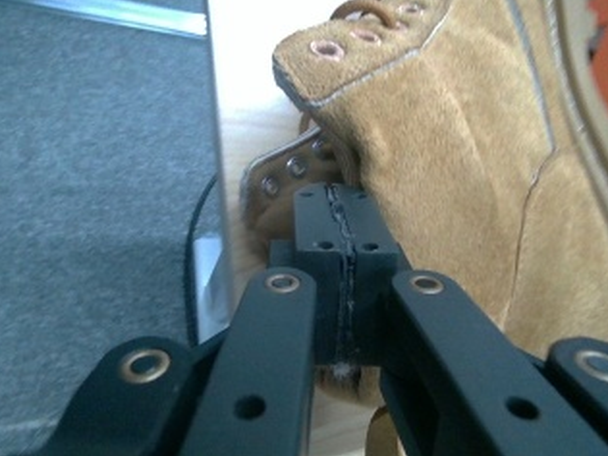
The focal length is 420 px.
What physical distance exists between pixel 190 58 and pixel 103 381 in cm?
118.3

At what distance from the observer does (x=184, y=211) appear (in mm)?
899

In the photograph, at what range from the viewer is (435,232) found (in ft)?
0.38

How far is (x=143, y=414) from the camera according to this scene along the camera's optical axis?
0.05 metres

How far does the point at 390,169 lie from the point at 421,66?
0.119 ft

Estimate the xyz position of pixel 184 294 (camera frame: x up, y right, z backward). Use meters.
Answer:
(-0.130, -0.234, -0.816)

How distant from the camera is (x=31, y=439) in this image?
63.2cm

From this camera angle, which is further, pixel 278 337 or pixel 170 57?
pixel 170 57

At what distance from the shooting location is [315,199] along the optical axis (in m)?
0.11

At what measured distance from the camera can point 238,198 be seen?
0.18 m

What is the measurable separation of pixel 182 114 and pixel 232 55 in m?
0.84

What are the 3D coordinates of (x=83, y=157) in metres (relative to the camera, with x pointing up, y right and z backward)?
(0.149, -0.464, -0.872)

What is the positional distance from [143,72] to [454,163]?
42.37 inches

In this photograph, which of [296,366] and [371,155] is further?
[371,155]

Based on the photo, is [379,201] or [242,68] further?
[242,68]

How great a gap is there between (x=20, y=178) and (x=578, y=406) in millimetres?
960

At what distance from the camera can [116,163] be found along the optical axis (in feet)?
2.93

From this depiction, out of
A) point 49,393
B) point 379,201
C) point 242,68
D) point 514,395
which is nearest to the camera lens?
point 514,395

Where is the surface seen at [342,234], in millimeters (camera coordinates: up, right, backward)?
(-1, 9, -94)

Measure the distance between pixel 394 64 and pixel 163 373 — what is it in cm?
10.2

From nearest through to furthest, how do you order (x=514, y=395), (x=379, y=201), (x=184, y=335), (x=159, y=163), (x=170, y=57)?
1. (x=514, y=395)
2. (x=379, y=201)
3. (x=184, y=335)
4. (x=159, y=163)
5. (x=170, y=57)

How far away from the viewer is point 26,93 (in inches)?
35.07

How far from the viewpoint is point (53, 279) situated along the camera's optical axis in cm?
74.3
